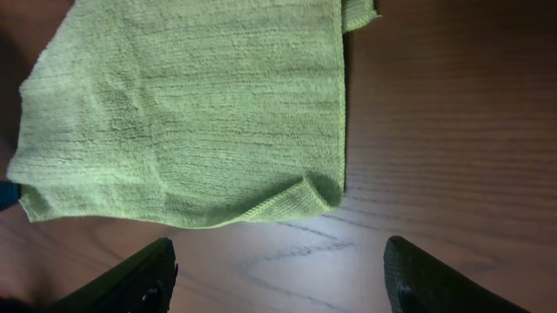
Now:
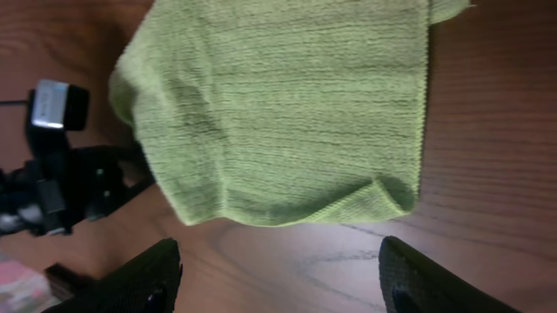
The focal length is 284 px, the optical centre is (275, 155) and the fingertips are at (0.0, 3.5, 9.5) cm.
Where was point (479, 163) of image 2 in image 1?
[393, 160]
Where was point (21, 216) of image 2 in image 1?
out of view
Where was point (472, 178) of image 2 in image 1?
[388, 173]
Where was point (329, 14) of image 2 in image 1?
[255, 18]
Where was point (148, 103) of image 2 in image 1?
[74, 106]
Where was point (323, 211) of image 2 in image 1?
[257, 209]
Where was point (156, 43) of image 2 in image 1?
[83, 44]
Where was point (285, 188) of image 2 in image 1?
[222, 189]
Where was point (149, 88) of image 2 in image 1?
[75, 89]
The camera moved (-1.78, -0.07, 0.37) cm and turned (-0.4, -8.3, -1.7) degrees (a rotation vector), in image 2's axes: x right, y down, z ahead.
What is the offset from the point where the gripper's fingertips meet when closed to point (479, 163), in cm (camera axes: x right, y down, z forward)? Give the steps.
Match in image 1: (393, 160)
Lens distortion: small
Without the rotation = (393, 160) rotated by (0.4, 8.3, 1.7) degrees = (444, 163)
Parallax in x = 444 - 479 = -35 px
Pixels from centre = 444 - 275 = 169 px
Depth = (focal length * move right - pixels from centre * move ahead) / parallax = (284 * (-1.78) - 169 * 0.37) / (-35) = (-505.52 - 62.53) / (-35) = -568.05 / (-35) = 16.2 cm
Right of the camera ≈ 11.8 cm
Down from the camera ≈ 0.5 cm
Offset = (right, down, depth) - fingertips = (11.8, 0.5, 16.2) - (0.0, 3.5, 9.5) = (11.8, -3.0, 6.7) cm
Between the fingers? no
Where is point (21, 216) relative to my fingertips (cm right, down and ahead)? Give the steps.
Match in image 1: out of view, so can't triangulate
Depth by eye ≈ 24.4 cm
Right of the camera ≈ -22.2 cm
Down from the camera ≈ 5.4 cm
Offset = (right, down, depth) - fingertips = (-22.2, 5.4, 24.4) - (0.0, 3.5, 9.5) = (-22.2, 1.9, 14.9) cm
Between the fingers? no
